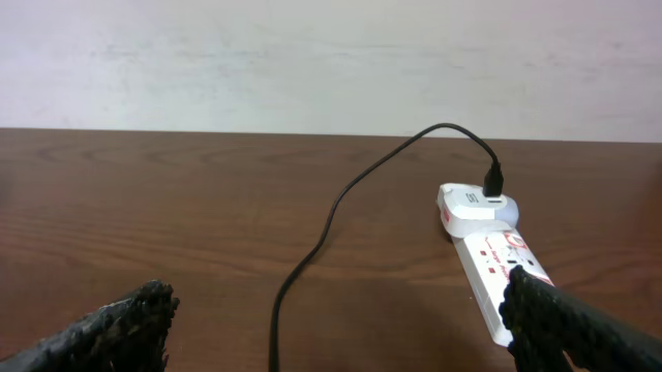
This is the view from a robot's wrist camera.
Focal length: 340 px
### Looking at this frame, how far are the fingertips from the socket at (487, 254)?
approx 26.6 cm

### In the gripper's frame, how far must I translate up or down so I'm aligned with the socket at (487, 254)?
11.8 cm down

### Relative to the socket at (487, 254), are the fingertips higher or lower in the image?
lower

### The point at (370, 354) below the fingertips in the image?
yes

